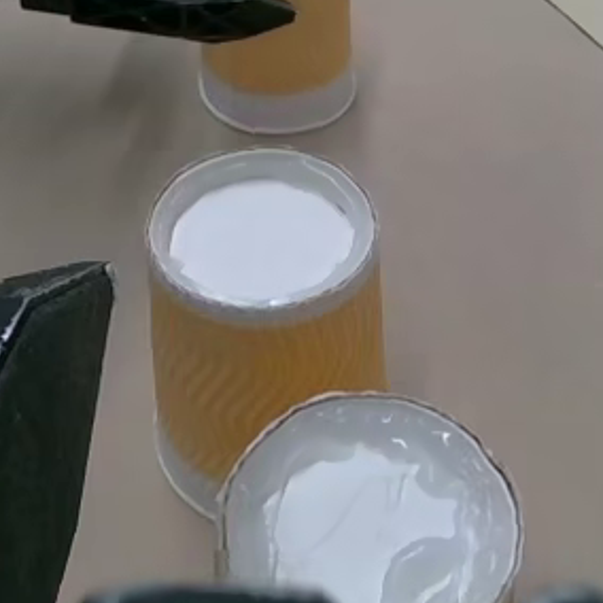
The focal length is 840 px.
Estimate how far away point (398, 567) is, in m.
0.139
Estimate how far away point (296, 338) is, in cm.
18.6
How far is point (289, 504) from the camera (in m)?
0.148
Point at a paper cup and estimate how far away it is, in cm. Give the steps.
Position in the image: (264, 236)
Endpoints: (151, 337), (380, 323)
Size in pixels = √((380 - 151)² + (337 - 323)²) = 229 px
Physical size ≈ 5.5 cm
Distance = focal length · physical size / size in pixels = 840 · 5.5 / 229 = 20.2 cm
